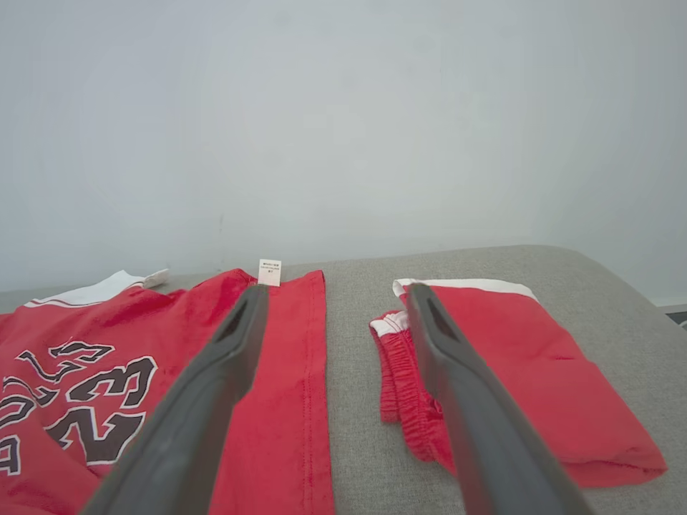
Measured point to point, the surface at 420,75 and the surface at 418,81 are 0.8cm apart.
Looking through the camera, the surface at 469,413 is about 6.8cm away.
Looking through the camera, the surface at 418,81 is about 49.5cm away.
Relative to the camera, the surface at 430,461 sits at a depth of 22.3cm.
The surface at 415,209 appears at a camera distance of 59.4cm.
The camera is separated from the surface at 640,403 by 25.1cm.
